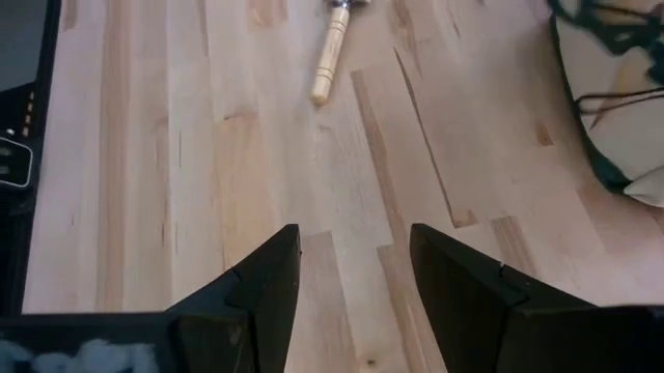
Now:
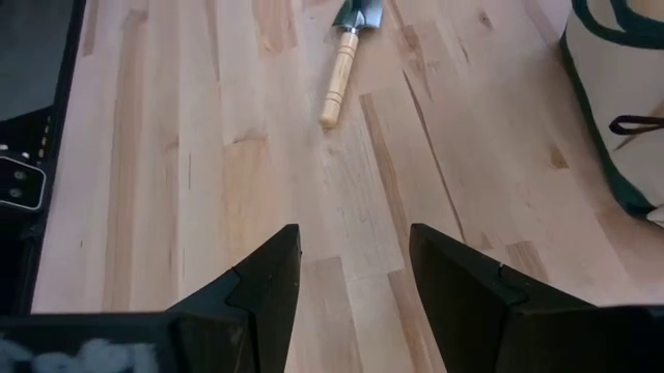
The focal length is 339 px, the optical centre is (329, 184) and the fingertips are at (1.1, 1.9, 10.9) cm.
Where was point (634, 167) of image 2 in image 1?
[612, 144]
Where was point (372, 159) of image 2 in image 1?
[363, 135]
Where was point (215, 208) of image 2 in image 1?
[206, 185]
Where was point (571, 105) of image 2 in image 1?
[557, 83]
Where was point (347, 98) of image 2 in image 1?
[338, 74]
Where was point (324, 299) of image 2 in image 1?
[315, 273]
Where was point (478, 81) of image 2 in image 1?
[469, 58]
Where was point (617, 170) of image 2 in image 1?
[595, 147]
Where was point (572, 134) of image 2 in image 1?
[556, 113]
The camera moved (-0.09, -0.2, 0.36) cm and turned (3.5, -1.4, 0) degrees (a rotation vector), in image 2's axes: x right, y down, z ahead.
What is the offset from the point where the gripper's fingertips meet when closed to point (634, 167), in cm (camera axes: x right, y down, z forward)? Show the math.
Same point in image 1: (612, 144)
Lens distortion: small
With the camera's turn undone = (612, 144) rotated by (-3.5, 1.4, 0) degrees = (625, 164)
Shift in x = 625 − 634 = -9 px, too small to triangulate
Estimated depth ≈ 20.4 cm
Right of the camera ≈ 18.6 cm
Down from the camera ≈ -1.0 cm
From the fingertips = (right, down, depth) − fingertips = (18.6, -1.0, 20.4) − (1.1, 1.9, 10.9) = (17.5, -2.9, 9.5) cm
Would the fingertips close on that exact spot? no
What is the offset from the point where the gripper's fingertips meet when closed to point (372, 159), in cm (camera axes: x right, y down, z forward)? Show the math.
Same point in image 1: (363, 135)
Lens distortion: small
With the camera's turn undone = (363, 135) rotated by (-3.5, 1.4, 0) degrees = (371, 156)
Shift in y = 156 − 159 = -3 px, too small to triangulate
Estimated depth ≈ 27.4 cm
Right of the camera = (x − centre x) × depth / focal length = (372 − 329) × 27.4 / 339 = 3.5 cm
Down from the camera = (y − centre y) × depth / focal length = (159 − 184) × 27.4 / 339 = -2.0 cm
From the fingertips = (right, down, depth) − fingertips = (3.5, -2.0, 27.4) − (1.1, 1.9, 10.9) = (2.4, -3.9, 16.5) cm
Would the fingertips close on that exact spot? no
